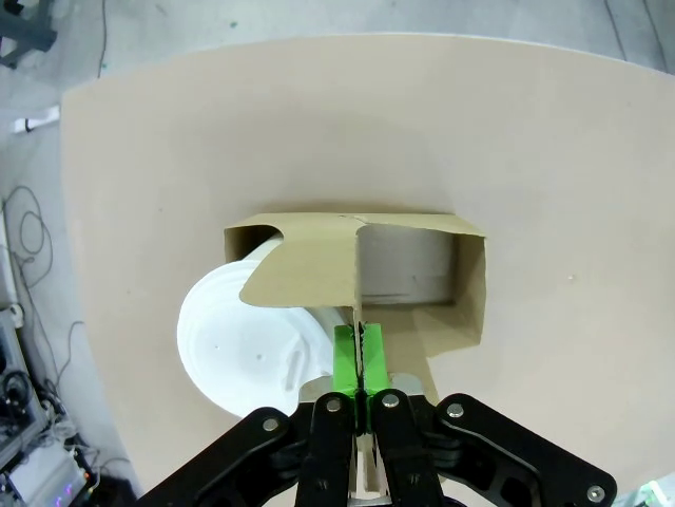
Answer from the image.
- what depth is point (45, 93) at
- 116.1 cm
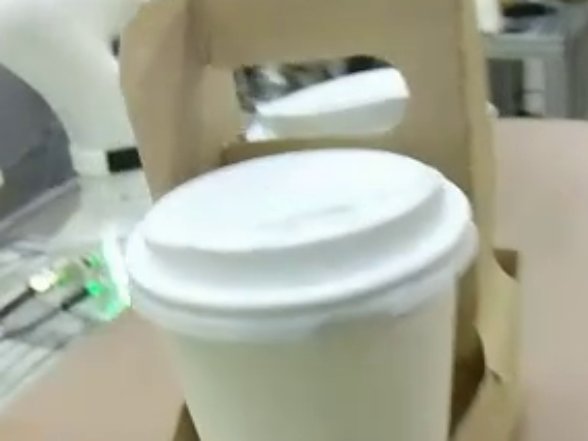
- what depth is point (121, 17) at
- 70.4 cm
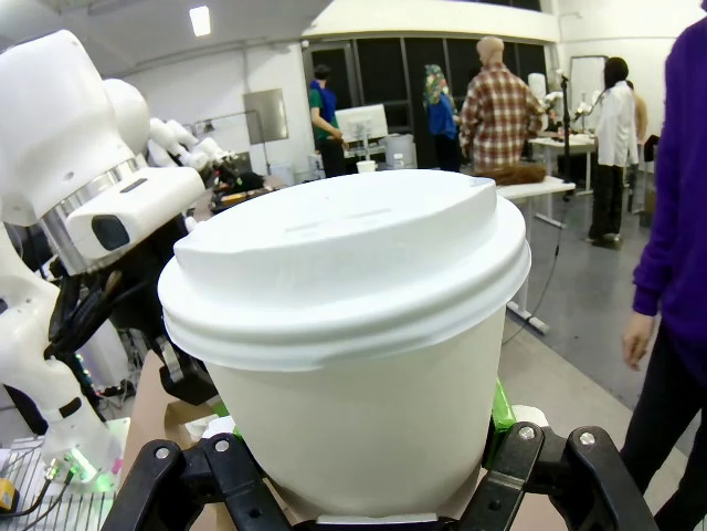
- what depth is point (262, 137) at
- 591.5 cm
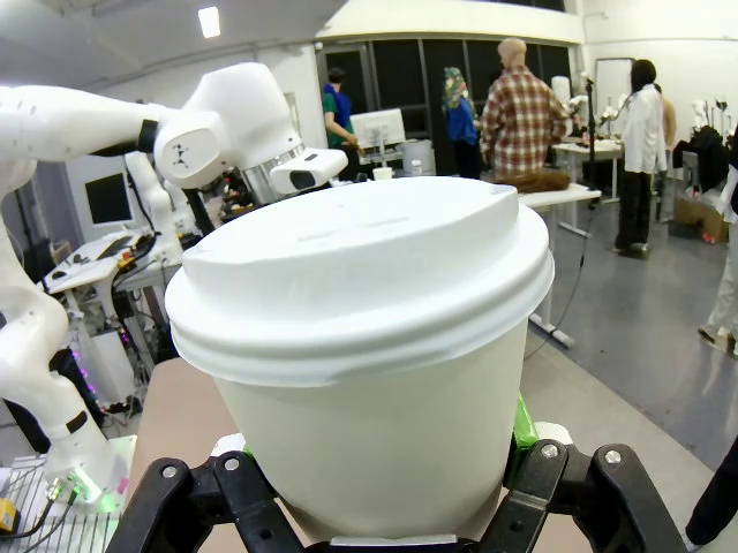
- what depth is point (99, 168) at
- 501.5 cm
